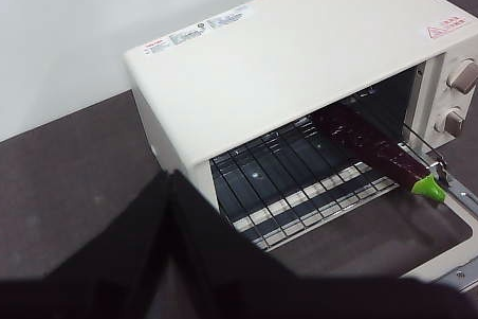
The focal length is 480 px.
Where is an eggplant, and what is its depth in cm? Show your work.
Location: (335, 120)
Endpoints: (370, 167), (390, 139)
Apparent size = √((390 - 370)² + (167 - 139)²) = 34 px
True size ≈ 3.7 cm
Depth = focal length × true size / apparent size = 480 × 3.7 / 34 = 52.2 cm
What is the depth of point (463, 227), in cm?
56.7
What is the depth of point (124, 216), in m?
0.101
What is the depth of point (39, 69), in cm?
77.8
